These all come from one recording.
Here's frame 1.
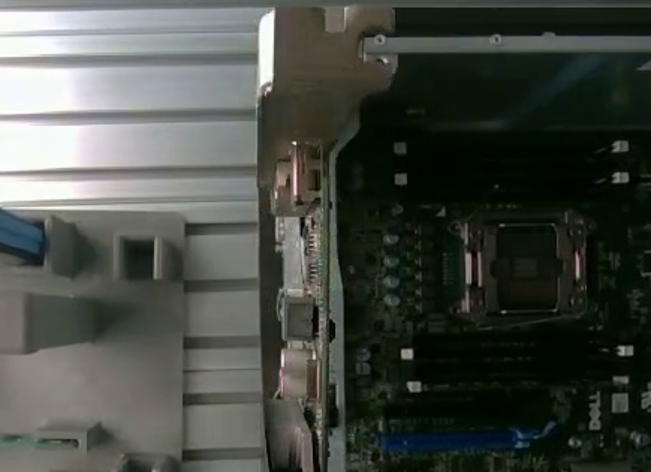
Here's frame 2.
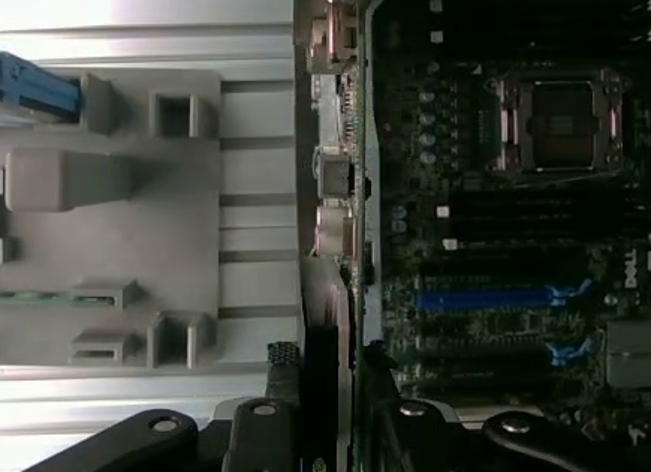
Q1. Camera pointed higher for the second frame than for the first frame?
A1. No

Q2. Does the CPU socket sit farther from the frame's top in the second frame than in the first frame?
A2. No

